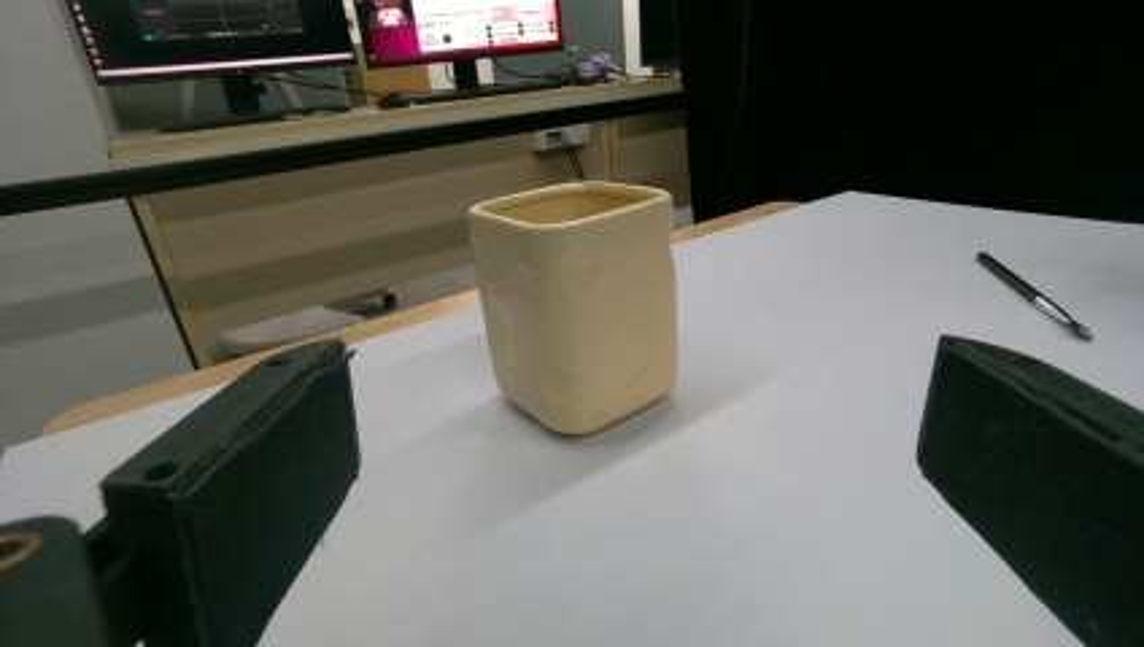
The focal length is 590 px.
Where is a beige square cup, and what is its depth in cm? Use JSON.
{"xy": [570, 238], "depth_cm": 24.3}
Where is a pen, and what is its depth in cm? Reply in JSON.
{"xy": [1002, 273], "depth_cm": 42.0}
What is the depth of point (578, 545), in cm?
22.3
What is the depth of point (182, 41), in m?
1.425
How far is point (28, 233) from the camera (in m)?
1.048
